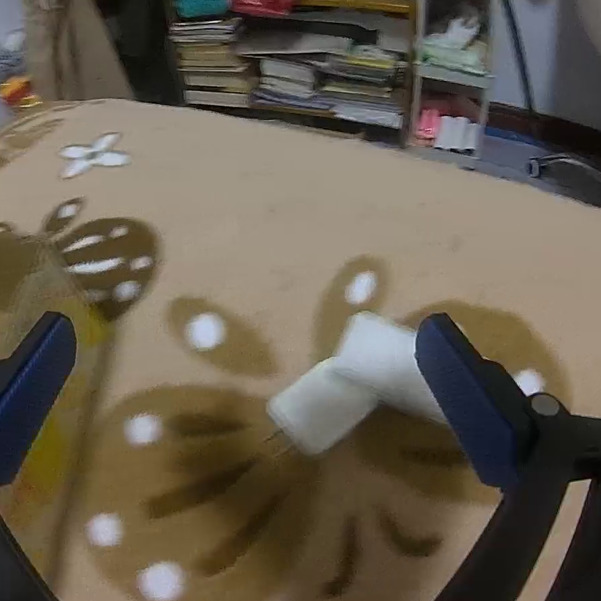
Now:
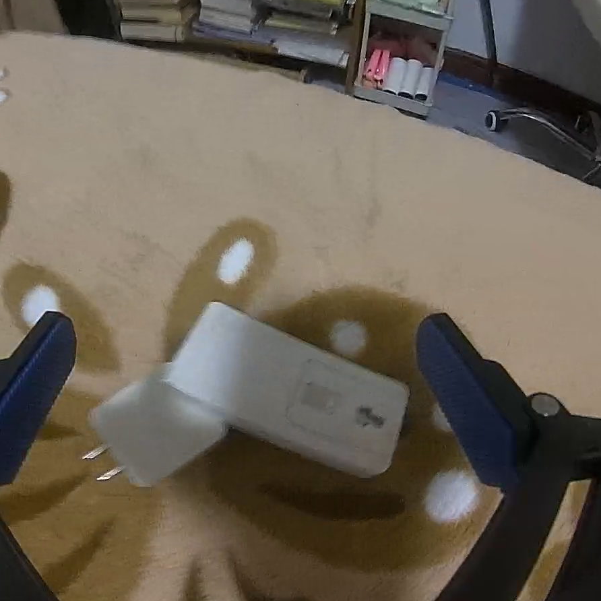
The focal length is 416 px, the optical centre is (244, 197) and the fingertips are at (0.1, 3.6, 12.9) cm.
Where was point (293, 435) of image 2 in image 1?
[429, 408]
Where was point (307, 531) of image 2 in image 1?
[436, 483]
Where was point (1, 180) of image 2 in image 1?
[144, 229]
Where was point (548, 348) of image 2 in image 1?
[593, 341]
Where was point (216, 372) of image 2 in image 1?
[371, 360]
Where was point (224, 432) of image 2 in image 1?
[376, 406]
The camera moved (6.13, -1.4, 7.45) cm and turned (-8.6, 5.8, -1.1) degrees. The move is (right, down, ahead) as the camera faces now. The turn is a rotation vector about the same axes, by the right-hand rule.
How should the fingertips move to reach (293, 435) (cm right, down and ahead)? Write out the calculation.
In image 1: (429, 408)
Lens distortion: too large to triangulate
Depth: about 15.4 cm
Right of the camera: about 2.1 cm
Down from the camera: about 10.0 cm
From the fingertips = (right, down, depth) - fingertips = (2.1, 10.0, 15.4) - (0.1, 3.6, 12.9) = (2.0, 6.4, 2.5) cm
Between the fingers? no
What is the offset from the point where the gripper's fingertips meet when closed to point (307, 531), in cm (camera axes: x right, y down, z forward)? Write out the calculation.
In image 1: (436, 483)
Lens distortion: significant, but it mostly cancels in the depth
Without the rotation = (436, 483) rotated by (8.6, -5.8, 1.1) degrees = (369, 393)
Parallax in y = 393 - 531 = -138 px
Pixels from centre = 393 - 197 = 196 px
Depth = (focal length * move down - pixels from centre * move ahead) / parallax = (416 * (-1.4) - 196 * 7.45) / (-138) = (-582.4 - 1460.2) / (-138) = -2042.6 / (-138) = 14.8 cm
Right of the camera: about 3.0 cm
Down from the camera: about 15.8 cm
From the fingertips = (right, down, depth) - fingertips = (3.0, 15.8, 14.8) - (0.1, 3.6, 12.9) = (2.9, 12.2, 1.9) cm
Between the fingers? no
